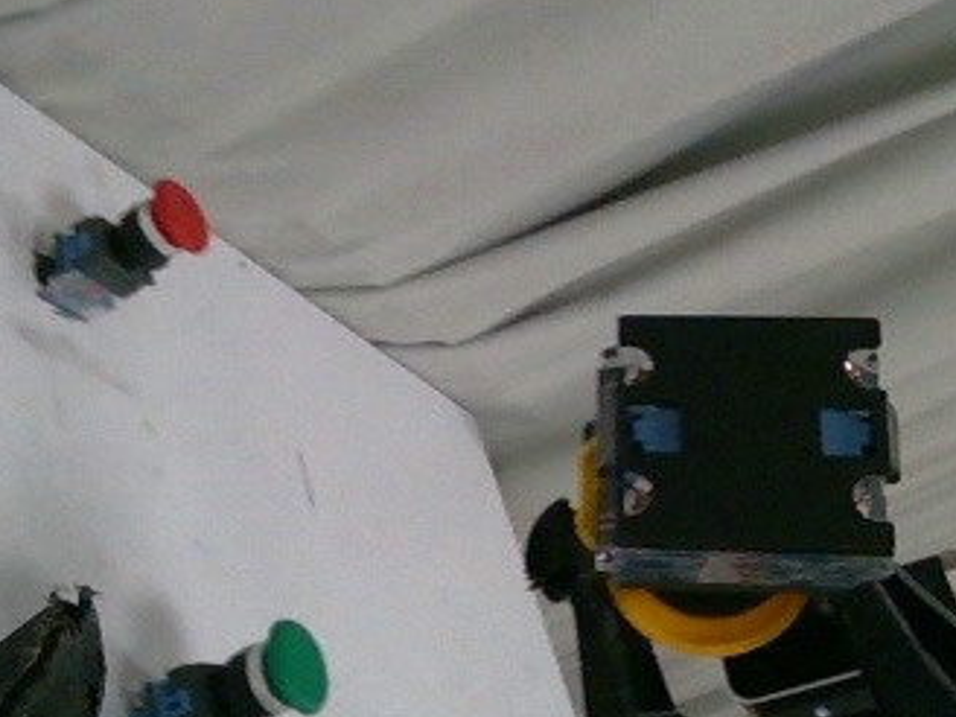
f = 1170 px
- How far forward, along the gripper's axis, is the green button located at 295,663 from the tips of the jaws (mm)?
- That'd be 252 mm.
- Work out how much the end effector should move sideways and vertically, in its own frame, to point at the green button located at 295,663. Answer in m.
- The gripper should go 0.07 m to the left and 0.25 m down.
